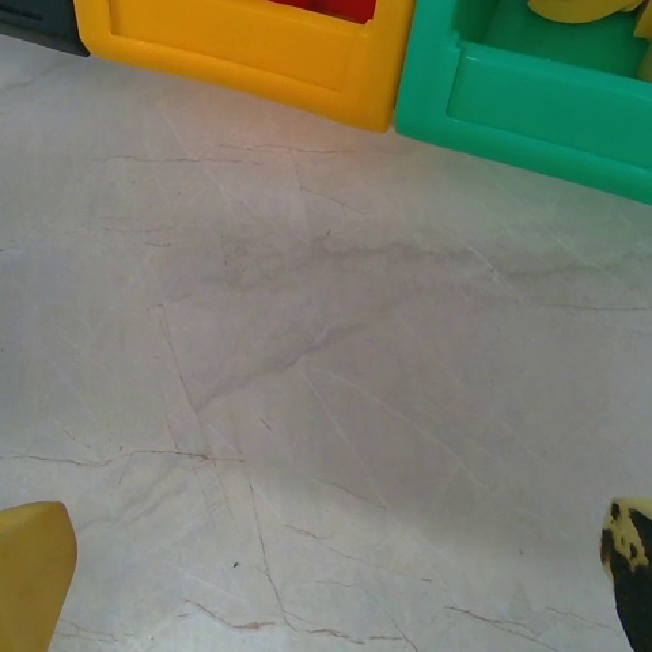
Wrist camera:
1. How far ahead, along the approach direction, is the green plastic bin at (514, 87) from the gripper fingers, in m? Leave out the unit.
0.092
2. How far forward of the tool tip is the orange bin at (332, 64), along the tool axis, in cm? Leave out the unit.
11.4
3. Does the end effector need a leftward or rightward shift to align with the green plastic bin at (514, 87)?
right
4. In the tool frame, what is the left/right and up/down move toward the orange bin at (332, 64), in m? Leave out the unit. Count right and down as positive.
(-0.001, -0.073)
